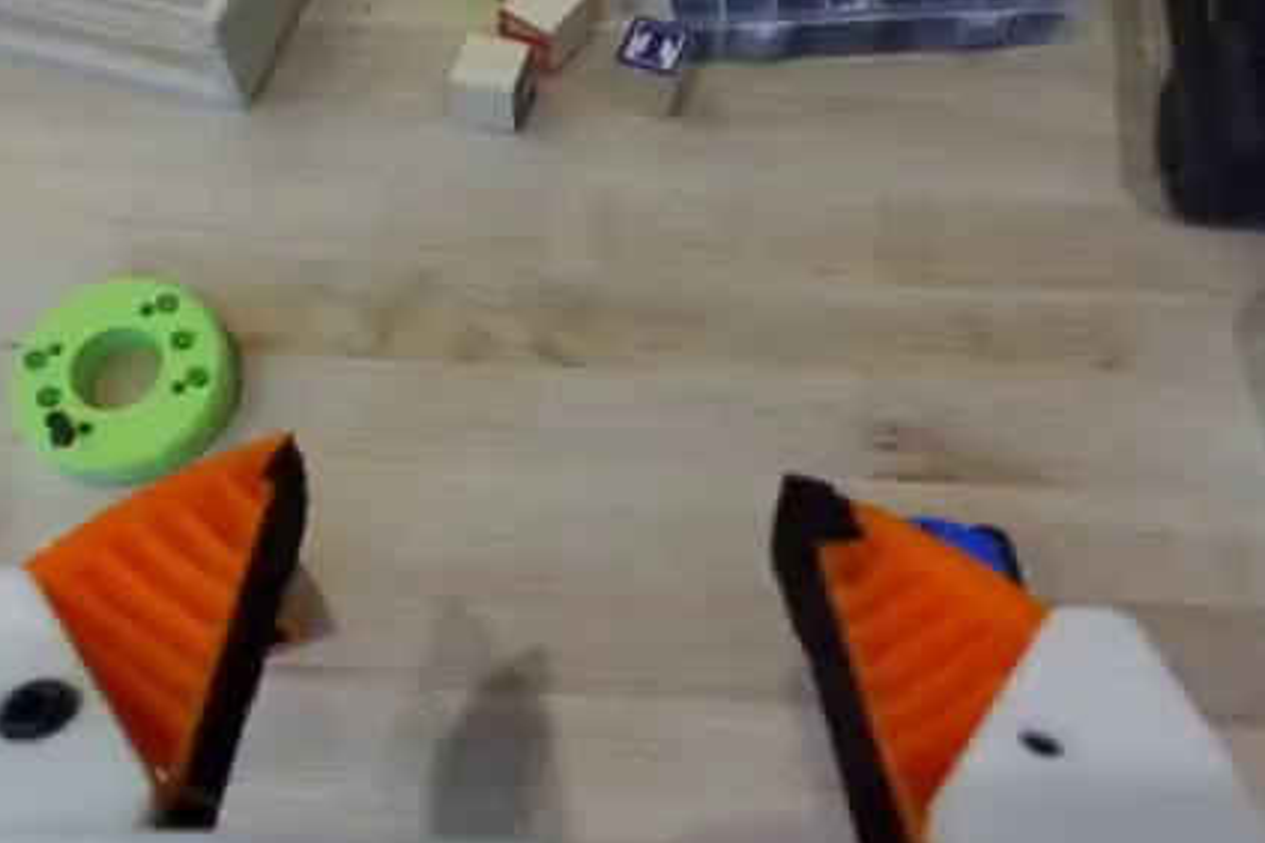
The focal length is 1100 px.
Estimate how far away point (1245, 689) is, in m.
0.409
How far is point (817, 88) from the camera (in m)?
0.519
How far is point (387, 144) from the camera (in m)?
0.511
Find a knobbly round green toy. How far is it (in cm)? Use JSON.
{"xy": [118, 443], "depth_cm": 43.4}
